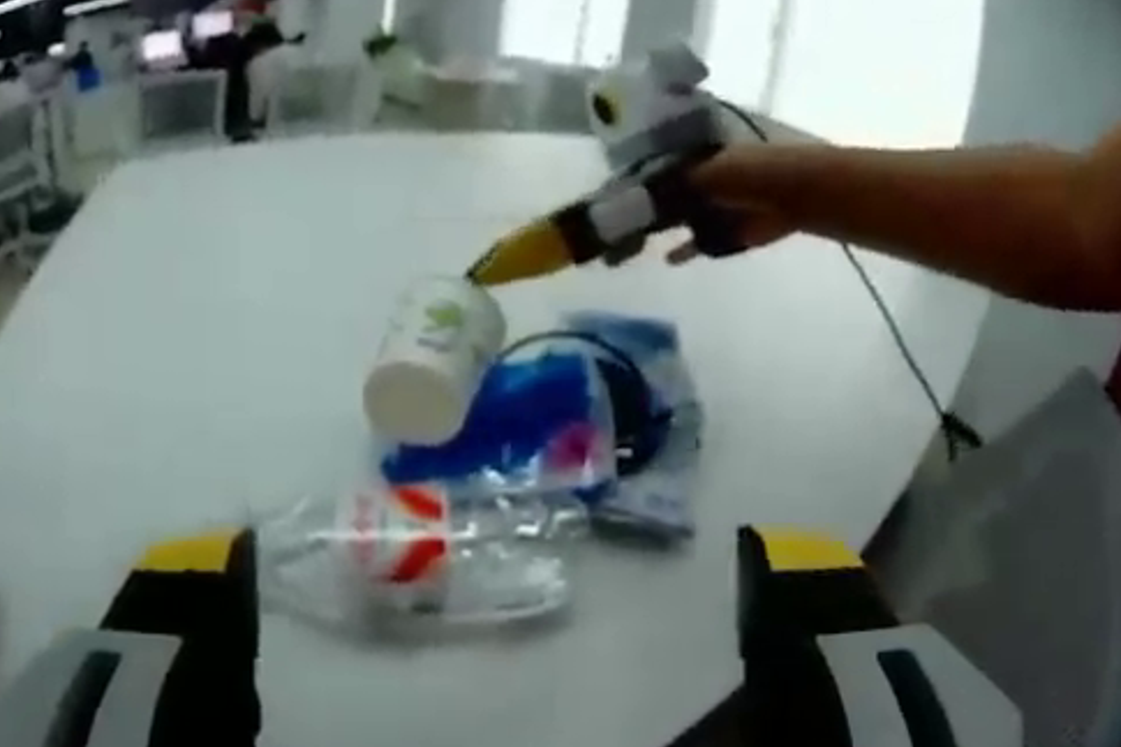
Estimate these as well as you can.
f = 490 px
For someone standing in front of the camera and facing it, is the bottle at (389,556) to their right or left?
Right.
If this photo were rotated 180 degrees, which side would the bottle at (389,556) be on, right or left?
Right.
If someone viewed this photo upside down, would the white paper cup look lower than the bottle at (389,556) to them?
Yes.
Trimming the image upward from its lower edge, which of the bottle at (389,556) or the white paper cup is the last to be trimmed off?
The white paper cup.
